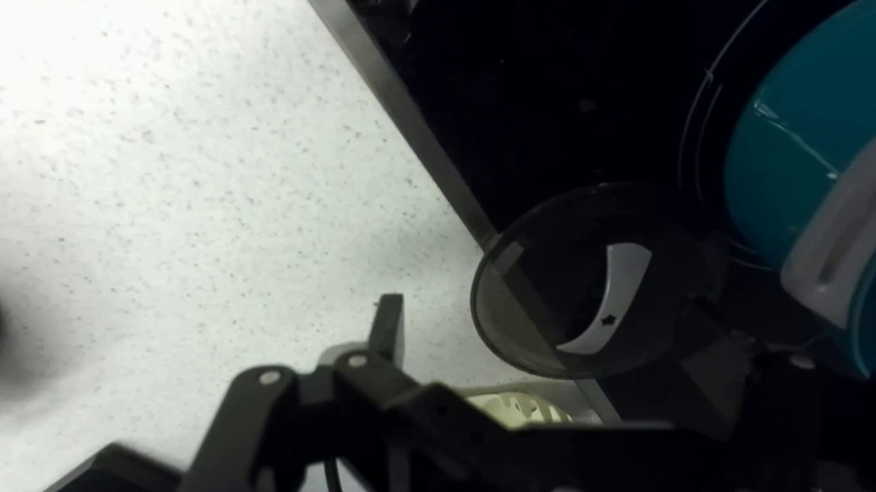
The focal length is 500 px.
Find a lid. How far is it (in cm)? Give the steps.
Pixel: (597, 265)
Edges: (478, 330), (700, 239)
Size in the image = sqrt((700 - 478)^2 + (330 - 239)^2) = 240 px
Actual size: about 10.2 cm
Distance = focal length * actual size / size in the image = 500 * 10.2 / 240 = 21.2 cm
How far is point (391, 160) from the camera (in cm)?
18.9
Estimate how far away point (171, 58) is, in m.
0.161
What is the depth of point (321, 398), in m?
0.111
